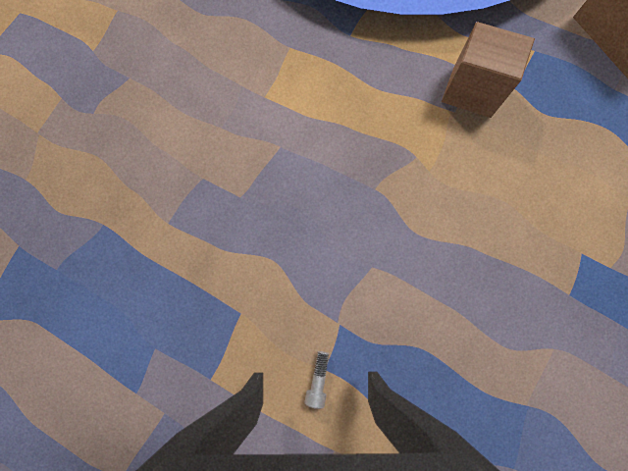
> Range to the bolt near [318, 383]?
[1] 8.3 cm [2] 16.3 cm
[2] 16.3 cm
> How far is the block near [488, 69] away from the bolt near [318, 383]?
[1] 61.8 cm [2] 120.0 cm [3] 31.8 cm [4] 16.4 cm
[4] 16.4 cm
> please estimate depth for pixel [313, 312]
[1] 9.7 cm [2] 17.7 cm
[2] 17.7 cm
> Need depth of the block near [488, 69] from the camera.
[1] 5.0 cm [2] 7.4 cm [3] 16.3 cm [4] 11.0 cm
[3] 16.3 cm
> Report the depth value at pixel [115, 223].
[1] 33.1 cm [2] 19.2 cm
[2] 19.2 cm
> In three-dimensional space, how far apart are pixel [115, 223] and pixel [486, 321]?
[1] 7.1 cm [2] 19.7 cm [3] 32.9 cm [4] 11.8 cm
[2] 19.7 cm
